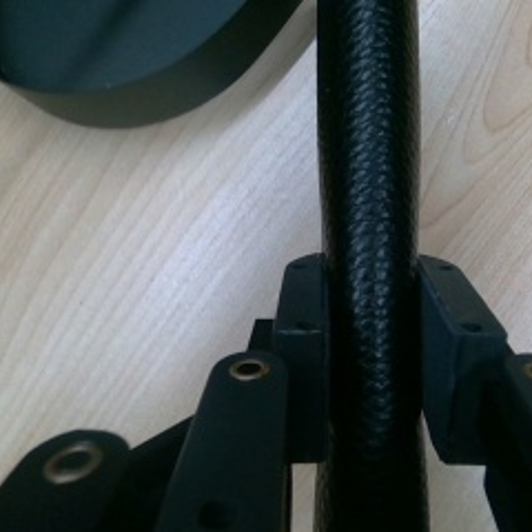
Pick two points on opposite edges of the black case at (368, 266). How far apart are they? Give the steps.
Physical span ≈ 1.8 cm
Endpoints: (326, 266), (415, 266)
Span in the image = 415 - 326 = 89 px
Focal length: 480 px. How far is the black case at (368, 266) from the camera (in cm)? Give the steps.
Depth = focal length · physical span / span in the image = 480 · 1.8 / 89 = 9.7 cm
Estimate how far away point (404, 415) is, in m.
0.090
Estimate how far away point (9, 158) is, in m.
0.208
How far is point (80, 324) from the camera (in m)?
0.192
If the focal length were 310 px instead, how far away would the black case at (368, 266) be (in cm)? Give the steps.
Depth = focal length · physical span / span in the image = 310 · 1.8 / 89 = 6.3 cm
